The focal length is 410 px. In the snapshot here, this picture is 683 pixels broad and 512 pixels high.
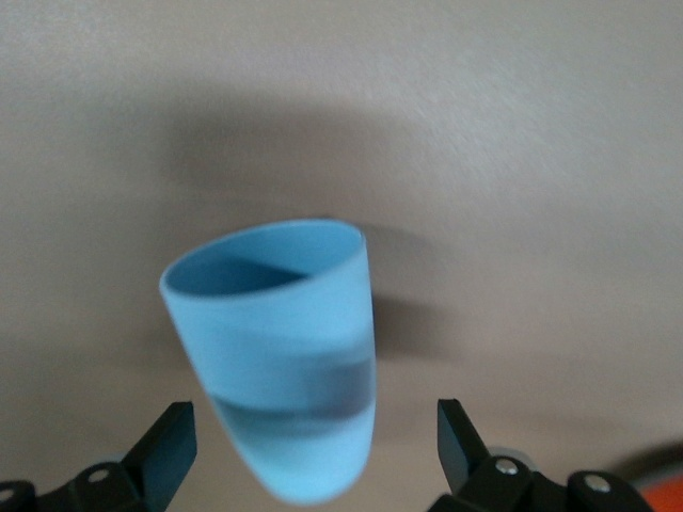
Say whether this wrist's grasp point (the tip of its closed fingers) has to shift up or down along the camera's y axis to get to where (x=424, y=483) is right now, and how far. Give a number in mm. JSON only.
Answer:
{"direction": "down", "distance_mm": 67}

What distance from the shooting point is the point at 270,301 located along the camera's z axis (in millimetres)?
124

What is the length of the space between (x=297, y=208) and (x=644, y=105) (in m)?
0.15

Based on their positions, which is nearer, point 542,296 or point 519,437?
point 542,296

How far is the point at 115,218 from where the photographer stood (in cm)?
19.1

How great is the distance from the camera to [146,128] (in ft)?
0.59

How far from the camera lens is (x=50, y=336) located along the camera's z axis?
212 millimetres

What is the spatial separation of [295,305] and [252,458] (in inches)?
2.73

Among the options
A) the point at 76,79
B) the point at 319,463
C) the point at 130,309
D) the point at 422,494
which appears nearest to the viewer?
the point at 319,463

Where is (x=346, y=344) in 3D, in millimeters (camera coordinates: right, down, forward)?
(1, 29, 141)

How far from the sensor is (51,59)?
17.2cm

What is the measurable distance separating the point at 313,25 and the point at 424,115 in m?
0.06

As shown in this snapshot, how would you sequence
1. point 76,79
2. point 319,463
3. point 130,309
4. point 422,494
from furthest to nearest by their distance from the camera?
1. point 422,494
2. point 130,309
3. point 76,79
4. point 319,463

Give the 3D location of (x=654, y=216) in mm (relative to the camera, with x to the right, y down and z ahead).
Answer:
(137, -18, 180)

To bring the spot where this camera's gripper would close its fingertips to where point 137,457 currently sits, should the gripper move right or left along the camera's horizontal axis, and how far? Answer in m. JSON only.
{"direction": "left", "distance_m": 0.047}

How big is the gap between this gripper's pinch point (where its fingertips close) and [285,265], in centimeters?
6.3

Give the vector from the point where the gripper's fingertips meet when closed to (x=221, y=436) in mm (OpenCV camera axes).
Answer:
(-57, 39, 62)

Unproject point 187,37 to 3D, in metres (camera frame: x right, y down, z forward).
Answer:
(-0.064, -0.090, 0.167)

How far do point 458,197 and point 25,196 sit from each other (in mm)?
199

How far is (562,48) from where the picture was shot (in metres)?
0.16

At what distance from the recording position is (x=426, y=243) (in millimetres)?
189

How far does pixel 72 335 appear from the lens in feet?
0.69

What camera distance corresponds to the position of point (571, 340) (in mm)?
200

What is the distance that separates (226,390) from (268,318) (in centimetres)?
3.5

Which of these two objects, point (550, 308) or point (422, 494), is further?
point (422, 494)

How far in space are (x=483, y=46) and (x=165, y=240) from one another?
162 millimetres

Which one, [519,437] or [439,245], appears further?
[519,437]
